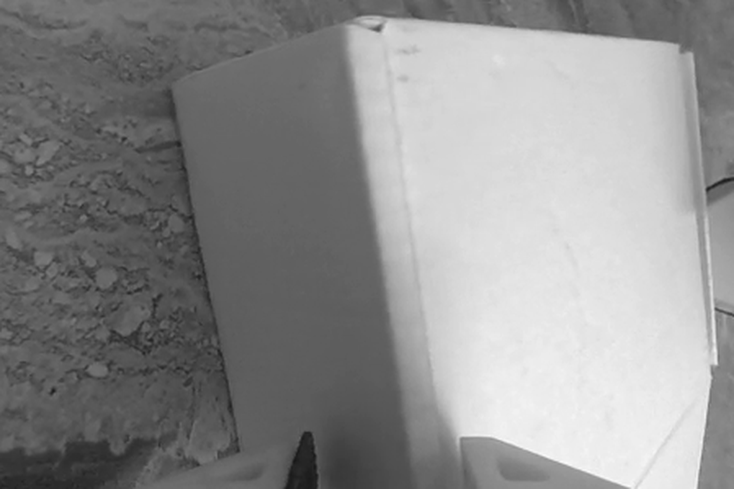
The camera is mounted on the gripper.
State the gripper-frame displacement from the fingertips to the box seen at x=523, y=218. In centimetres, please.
2.6 centimetres to the right; 2.5 centimetres up; 3.7 centimetres forward.
